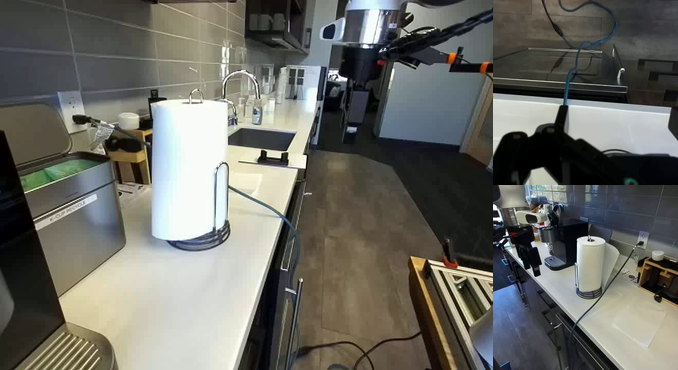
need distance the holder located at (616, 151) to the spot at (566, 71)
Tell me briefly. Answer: Just about 29.2cm.
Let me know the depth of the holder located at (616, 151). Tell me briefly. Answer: Roughly 50.2cm from the viewpoint.
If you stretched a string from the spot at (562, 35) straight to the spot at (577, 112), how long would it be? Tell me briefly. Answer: Somewhere around 91.1cm.
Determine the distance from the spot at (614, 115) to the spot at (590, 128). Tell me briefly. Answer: The distance is about 7.3cm.
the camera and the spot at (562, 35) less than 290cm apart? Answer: yes
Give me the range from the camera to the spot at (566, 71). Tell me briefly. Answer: About 61.7cm from the camera.
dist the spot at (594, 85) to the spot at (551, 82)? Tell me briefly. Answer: 11.3cm or so.
